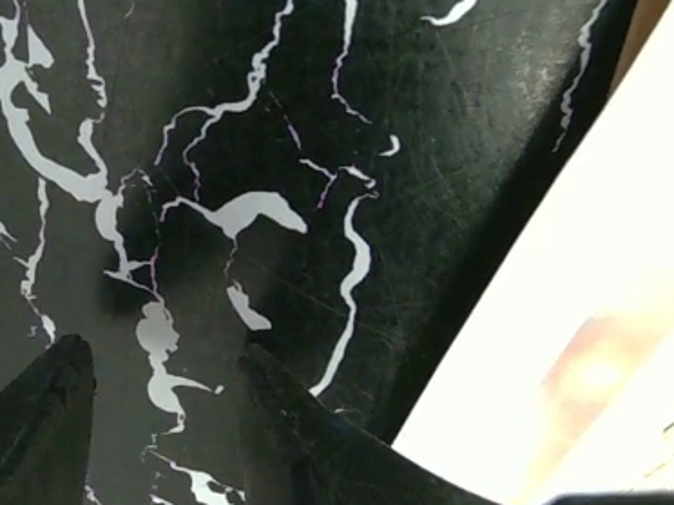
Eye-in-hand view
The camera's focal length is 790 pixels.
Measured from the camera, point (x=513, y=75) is 12 cm away.
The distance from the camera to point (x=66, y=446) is 11 cm.
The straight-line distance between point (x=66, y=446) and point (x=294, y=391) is 3 cm.
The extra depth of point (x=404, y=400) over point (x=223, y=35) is 4 cm.
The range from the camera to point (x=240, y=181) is 13 cm.
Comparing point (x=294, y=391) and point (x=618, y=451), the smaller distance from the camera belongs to point (x=294, y=391).
